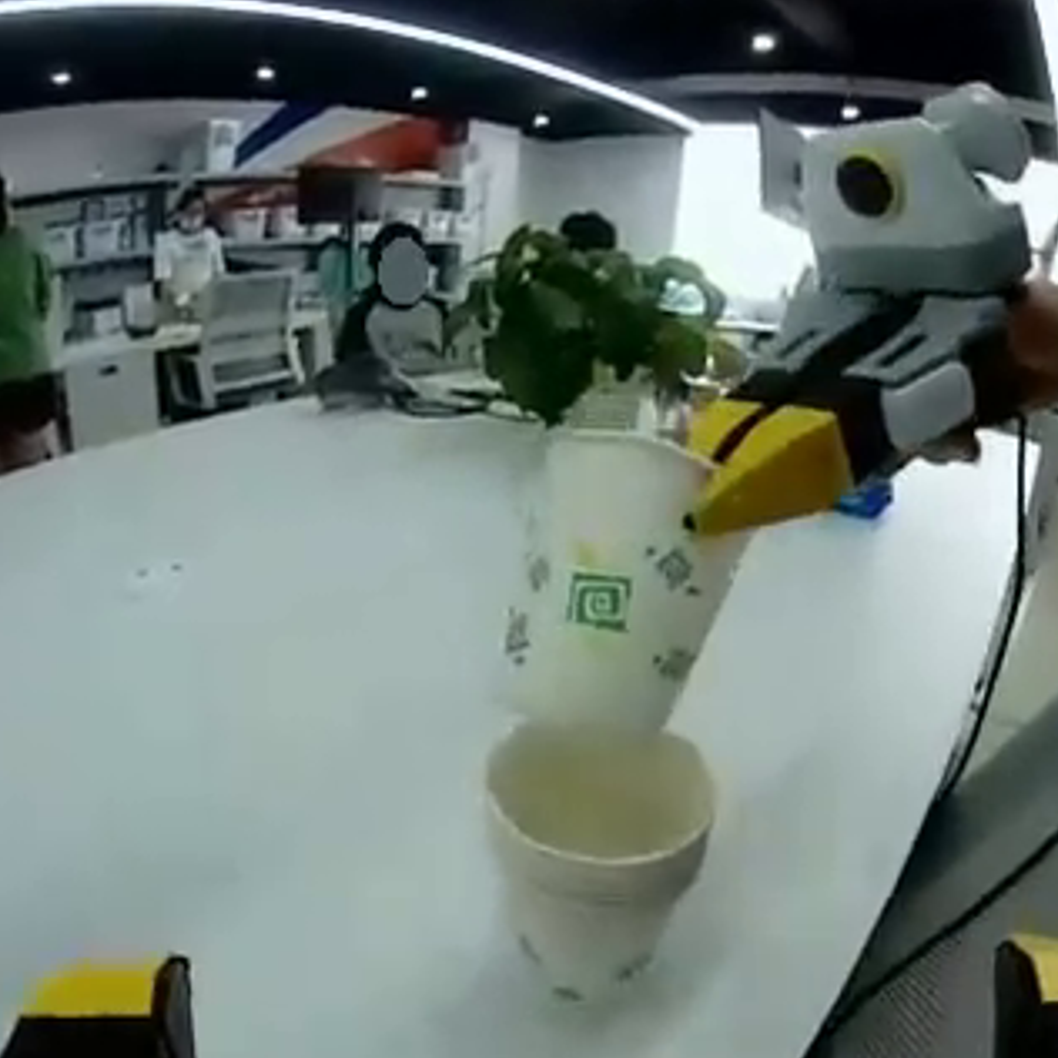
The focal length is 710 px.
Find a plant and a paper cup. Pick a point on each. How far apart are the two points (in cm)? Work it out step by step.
Plant: pixel (560, 313), depth ≈ 77.9 cm
Paper cup: pixel (621, 594), depth ≈ 19.6 cm
Gap across the image ≈ 36.7 cm
Depth gap = 77.9 − 19.6 = 58.3 cm
Total distance = √(gap across the image² + depth gap²) = √(36.7² + 58.3²) = 68.9 cm
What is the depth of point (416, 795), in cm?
35.6
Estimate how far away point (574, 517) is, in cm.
19.6
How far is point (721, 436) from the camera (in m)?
0.206
